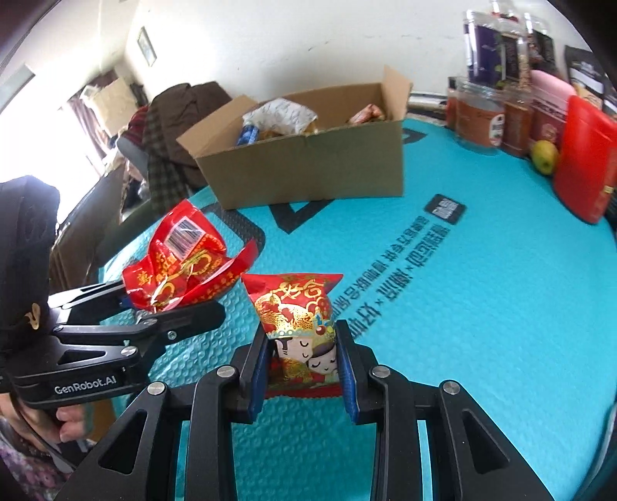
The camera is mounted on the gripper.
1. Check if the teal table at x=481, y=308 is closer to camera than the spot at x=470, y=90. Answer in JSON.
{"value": true}
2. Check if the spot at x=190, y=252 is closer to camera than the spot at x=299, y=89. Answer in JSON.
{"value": true}
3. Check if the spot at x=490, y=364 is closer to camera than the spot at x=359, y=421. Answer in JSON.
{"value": false}
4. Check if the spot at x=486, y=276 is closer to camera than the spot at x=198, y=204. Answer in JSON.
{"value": true}
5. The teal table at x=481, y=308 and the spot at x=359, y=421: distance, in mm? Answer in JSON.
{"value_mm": 136}
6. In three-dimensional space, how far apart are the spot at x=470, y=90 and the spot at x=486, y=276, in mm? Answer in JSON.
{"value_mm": 261}
